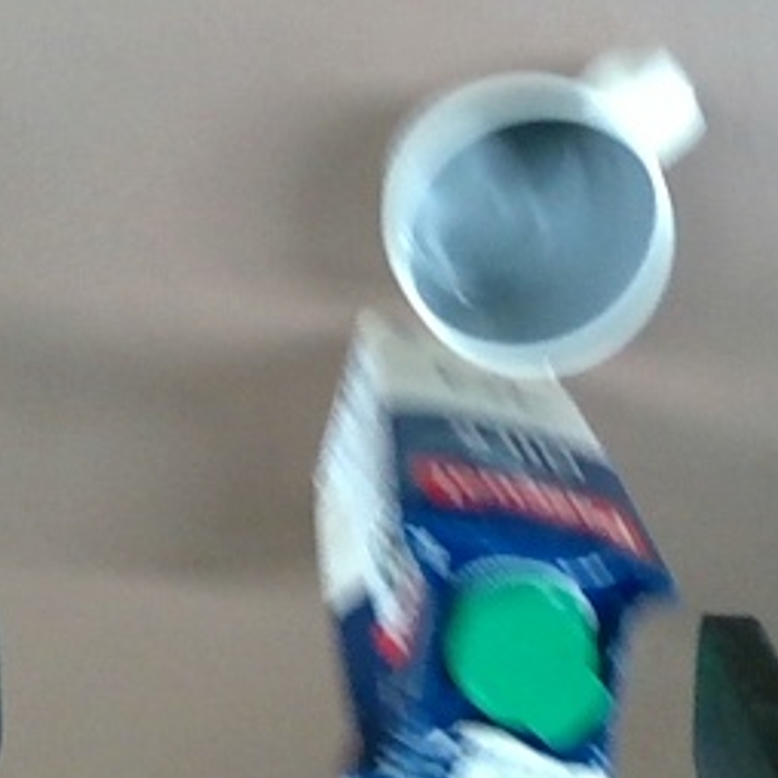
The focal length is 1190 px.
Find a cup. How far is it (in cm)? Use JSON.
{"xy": [525, 203], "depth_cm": 43.2}
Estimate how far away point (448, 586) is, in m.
0.251
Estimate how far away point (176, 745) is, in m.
0.460
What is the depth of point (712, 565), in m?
0.461
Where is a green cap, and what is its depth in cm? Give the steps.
Location: (519, 644)
Edges: (505, 577), (541, 738)
Apparent span = sqrt((541 - 505)**2 + (738 - 577)**2) = 165 px
Real span ~ 3.6 cm
Distance from the camera = focal length * real span / apparent span = 1190 * 3.6 / 165 = 26.0 cm
